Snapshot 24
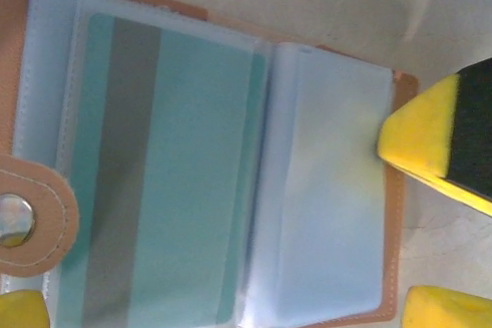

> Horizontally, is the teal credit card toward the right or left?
Left
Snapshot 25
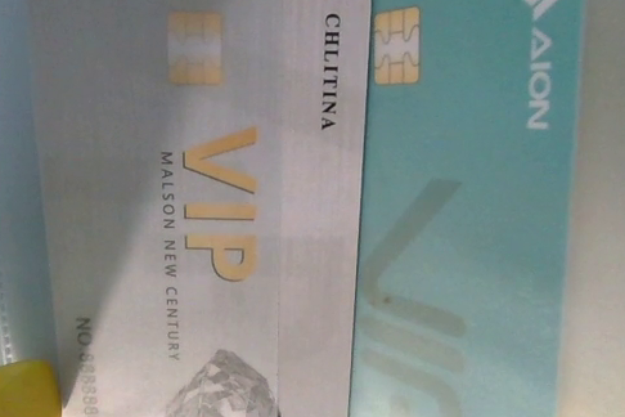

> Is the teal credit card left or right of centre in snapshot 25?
Right
